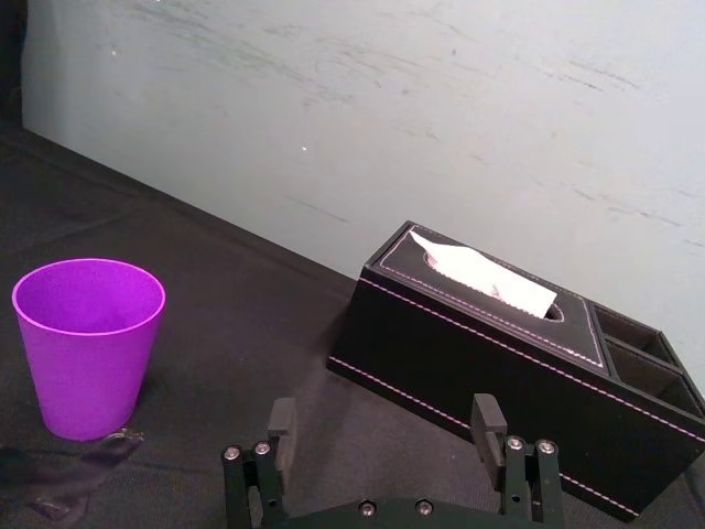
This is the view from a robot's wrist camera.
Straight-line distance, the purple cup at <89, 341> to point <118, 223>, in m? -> About 0.28 meters.
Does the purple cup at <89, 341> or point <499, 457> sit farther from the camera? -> The purple cup at <89, 341>.
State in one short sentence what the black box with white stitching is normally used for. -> It is used to hold and dispense tissues.
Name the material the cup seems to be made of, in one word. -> Plastic
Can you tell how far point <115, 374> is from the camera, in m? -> About 0.21 meters.
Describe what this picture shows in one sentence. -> A purple cup and a black tissue box with side compartments sit on a dark surface in front of a scuffed pale wall, with a black gripper at the bottom edge.
